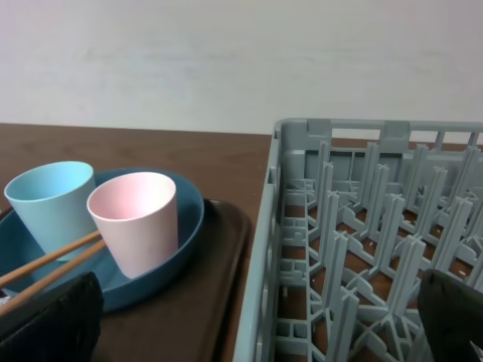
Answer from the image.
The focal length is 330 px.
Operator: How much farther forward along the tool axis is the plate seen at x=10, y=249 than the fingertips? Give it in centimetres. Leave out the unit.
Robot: 17.9
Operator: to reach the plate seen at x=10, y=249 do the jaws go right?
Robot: No
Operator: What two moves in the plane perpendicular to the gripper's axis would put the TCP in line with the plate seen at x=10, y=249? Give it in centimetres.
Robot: 23.2 left, 11.7 down
